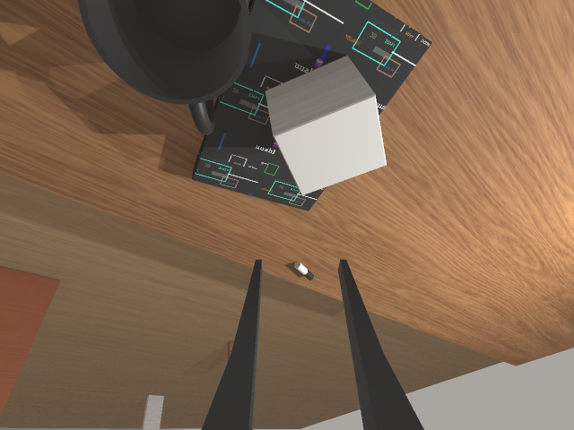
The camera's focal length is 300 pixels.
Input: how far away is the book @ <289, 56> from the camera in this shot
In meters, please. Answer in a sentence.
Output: From the lens, the book @ <289, 56> is about 0.218 m away.
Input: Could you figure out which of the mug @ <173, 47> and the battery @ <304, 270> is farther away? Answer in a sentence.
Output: Checking the mug @ <173, 47> against the battery @ <304, 270>, the farther from the camera turns out to be the battery.
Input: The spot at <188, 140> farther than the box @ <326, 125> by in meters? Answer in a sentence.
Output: The additional distance from the camera to the spot at <188, 140>, beyond the box @ <326, 125>, is 0.088 m.
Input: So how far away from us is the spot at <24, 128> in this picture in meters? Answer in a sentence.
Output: The spot at <24, 128> lies at roughly 0.250 m from the camera.
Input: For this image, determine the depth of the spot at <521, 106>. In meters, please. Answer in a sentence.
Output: From the lens, the spot at <521, 106> is about 0.295 m away.
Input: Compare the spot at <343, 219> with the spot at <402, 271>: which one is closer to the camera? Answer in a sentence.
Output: When the spot at <343, 219> and the spot at <402, 271> are compared by distance to the camera, the closer is the spot at <343, 219>.
